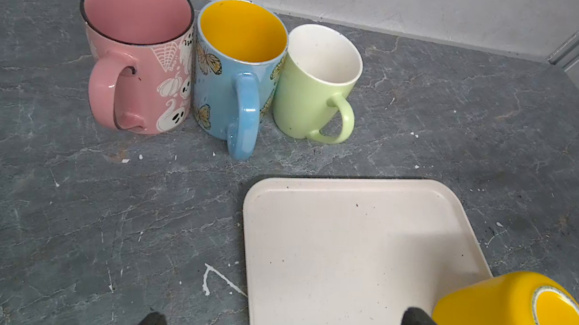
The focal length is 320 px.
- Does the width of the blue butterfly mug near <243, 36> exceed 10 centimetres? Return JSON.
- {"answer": false}
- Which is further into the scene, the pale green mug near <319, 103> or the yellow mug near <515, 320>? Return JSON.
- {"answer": "pale green mug"}
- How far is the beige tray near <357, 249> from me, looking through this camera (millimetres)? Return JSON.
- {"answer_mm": 332}
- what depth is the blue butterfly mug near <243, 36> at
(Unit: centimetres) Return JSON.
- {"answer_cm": 33.3}
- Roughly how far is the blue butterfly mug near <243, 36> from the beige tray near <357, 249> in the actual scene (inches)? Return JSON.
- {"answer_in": 9.4}
